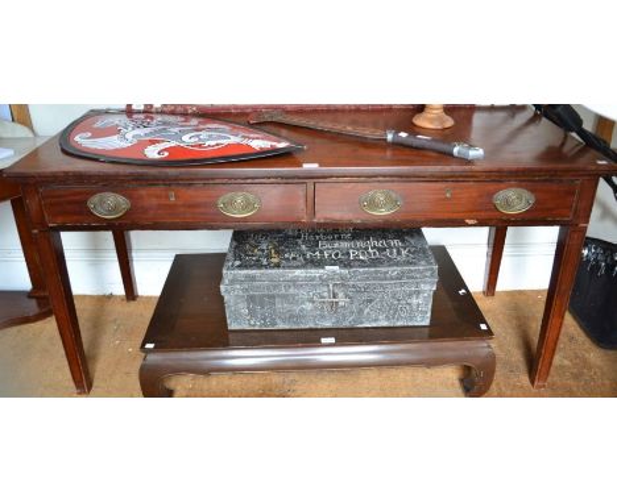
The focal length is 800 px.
Camera distance of the red shield @ (166, 140)? Reply in plain English. -> Along the camera's viewing axis, the red shield @ (166, 140) is 2.12 m out.
Compared with the turned wooden candlestick, is point (1, 352) closer to the camera? Yes or no? -> no
How far from the camera would you say point (414, 278) is? Reply in plain English. -> Point (414, 278) lies at roughly 2.21 m from the camera.
Depth of the wooden stand @ (306, 349) from the viewer? Reply in plain English. -> The distance from the camera to the wooden stand @ (306, 349) is 2.25 m.
How distant is point (102, 220) from the metal deed box @ (328, 279)? Reply in plain English. -> Measured in 3D, the distance from the metal deed box @ (328, 279) to point (102, 220) is 0.63 m.
How far is the metal deed box from me, looking through this camera? Reply in plain English. -> The scene depth at the metal deed box is 2.21 m.
Where along the depth axis is point (102, 220), counting from the camera? Reply in plain English. -> The camera is separated from point (102, 220) by 2.07 m.
